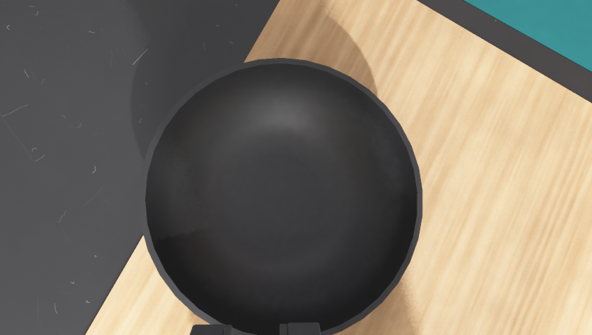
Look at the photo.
<question>Figure out whether the point at (462,231) or the point at (257,315) is nearer the camera.</question>
<answer>The point at (257,315)</answer>
<question>Figure out whether the point at (563,35) or the bowl at (280,198) is nearer the camera.</question>
<answer>The bowl at (280,198)</answer>
<question>10 centimeters — is the point at (239,144) closer than that to the camera?</question>
<answer>No</answer>
